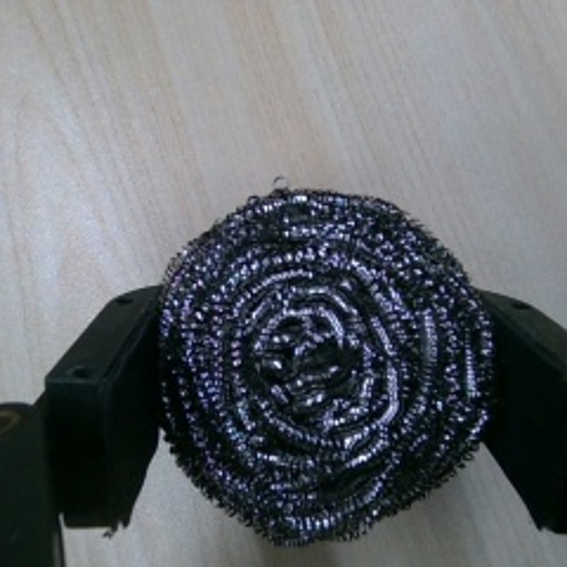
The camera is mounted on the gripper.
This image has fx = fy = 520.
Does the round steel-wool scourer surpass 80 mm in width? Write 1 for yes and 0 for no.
0
